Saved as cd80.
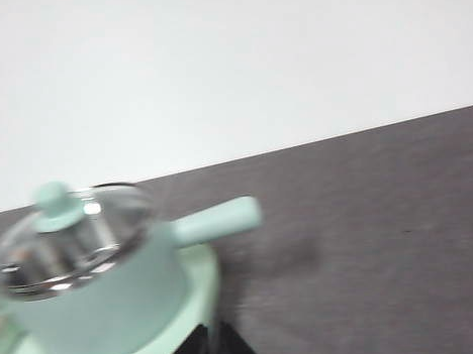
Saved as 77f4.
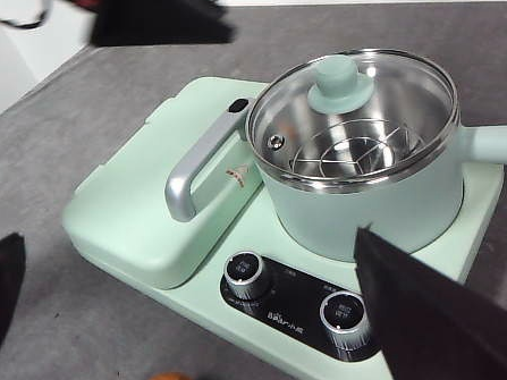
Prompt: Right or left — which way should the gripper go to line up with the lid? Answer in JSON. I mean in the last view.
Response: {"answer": "right"}

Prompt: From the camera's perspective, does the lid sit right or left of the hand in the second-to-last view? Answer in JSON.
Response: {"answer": "left"}

